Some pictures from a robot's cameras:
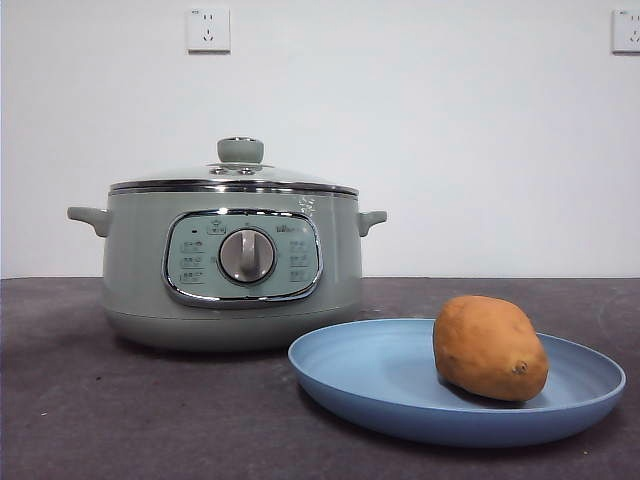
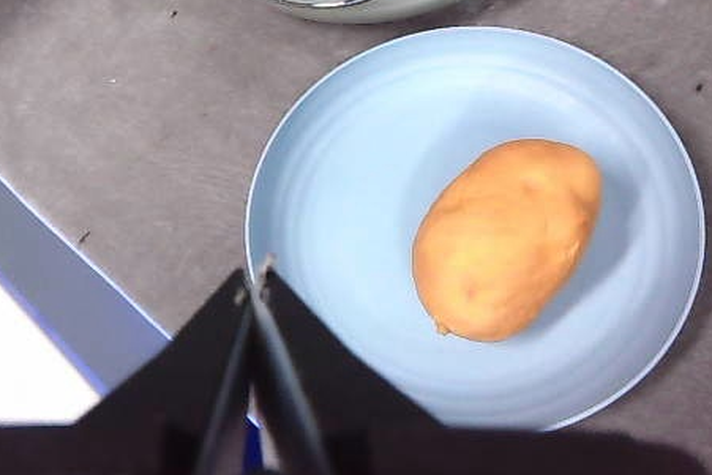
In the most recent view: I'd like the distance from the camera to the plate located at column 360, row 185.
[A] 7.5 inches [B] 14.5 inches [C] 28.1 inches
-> [B] 14.5 inches
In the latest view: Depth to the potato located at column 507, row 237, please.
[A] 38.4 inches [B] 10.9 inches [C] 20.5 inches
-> [B] 10.9 inches
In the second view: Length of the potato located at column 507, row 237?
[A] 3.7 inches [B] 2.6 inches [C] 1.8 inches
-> [A] 3.7 inches
